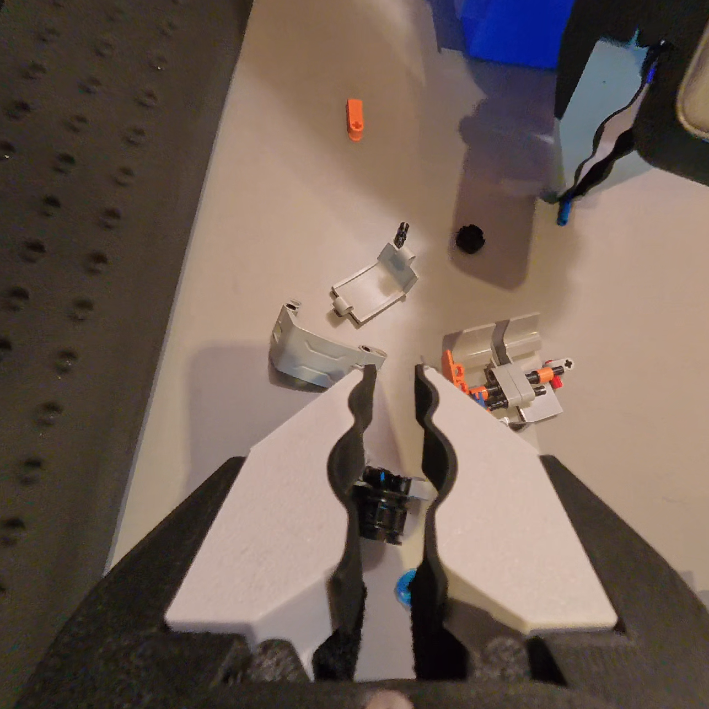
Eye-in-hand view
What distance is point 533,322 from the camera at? 22.8 centimeters
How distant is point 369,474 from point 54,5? 26.3 centimeters
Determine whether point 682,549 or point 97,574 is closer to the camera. Point 97,574
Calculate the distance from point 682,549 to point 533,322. 14.9 centimeters
